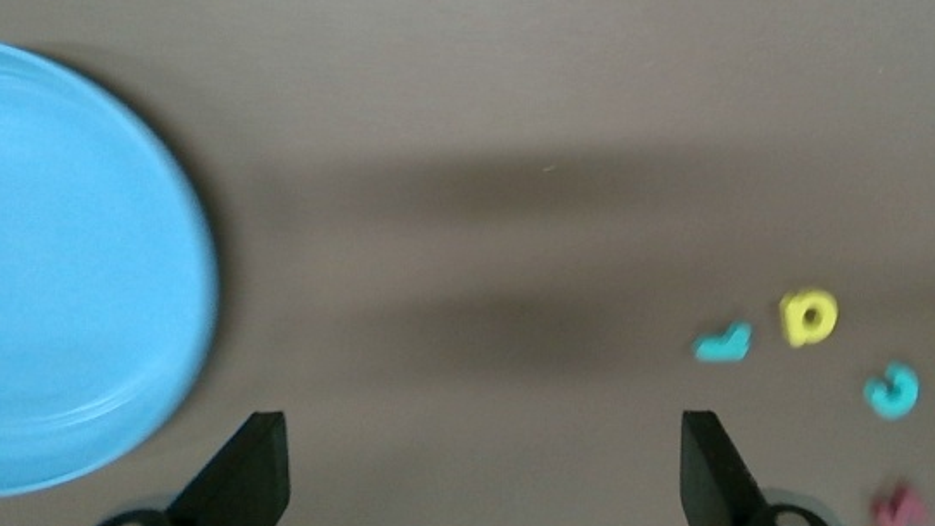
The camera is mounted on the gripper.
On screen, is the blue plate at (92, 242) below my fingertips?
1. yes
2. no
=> 2
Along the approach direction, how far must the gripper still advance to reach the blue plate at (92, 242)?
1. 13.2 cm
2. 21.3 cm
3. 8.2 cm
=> 1
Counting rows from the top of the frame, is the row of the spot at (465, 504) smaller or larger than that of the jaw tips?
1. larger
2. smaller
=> 1
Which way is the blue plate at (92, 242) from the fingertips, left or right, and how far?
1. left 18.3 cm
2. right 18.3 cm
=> 1
